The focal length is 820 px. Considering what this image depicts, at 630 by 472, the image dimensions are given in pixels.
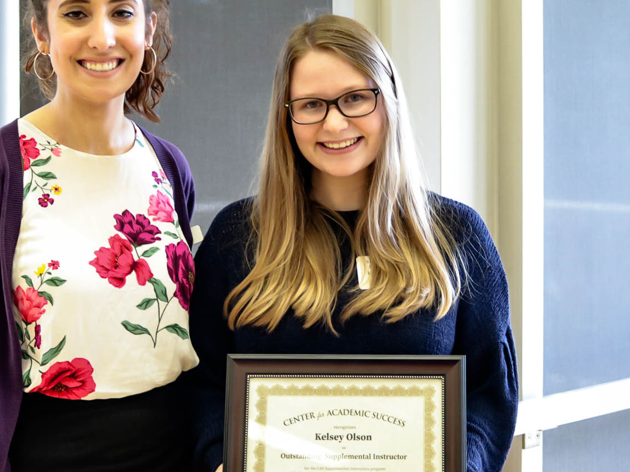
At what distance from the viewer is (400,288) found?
4.10ft

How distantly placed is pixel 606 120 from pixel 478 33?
18.8 inches

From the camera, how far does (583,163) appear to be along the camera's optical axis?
1958mm

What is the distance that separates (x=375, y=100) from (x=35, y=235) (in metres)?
0.58

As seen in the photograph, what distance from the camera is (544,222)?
6.09 ft

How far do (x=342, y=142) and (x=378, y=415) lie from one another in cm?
42

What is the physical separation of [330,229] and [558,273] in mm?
792

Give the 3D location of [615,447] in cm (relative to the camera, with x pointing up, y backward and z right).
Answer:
(-53, -207, 75)

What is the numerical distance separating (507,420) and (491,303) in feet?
0.61

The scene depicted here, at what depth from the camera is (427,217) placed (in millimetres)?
1340

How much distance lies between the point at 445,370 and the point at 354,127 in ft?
1.32

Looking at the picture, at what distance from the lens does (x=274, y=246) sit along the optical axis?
51.2 inches

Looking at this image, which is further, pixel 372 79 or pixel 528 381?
pixel 528 381

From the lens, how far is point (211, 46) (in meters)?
2.05

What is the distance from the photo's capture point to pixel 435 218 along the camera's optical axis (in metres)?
1.37

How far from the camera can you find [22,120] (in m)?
1.36

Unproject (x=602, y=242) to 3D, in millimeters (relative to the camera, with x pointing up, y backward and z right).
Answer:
(-15, -2010, 693)

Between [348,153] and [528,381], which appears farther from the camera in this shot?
[528,381]

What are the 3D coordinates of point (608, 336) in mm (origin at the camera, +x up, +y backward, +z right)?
(-244, -2019, 711)

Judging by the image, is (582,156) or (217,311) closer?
(217,311)

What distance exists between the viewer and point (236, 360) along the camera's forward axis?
117cm
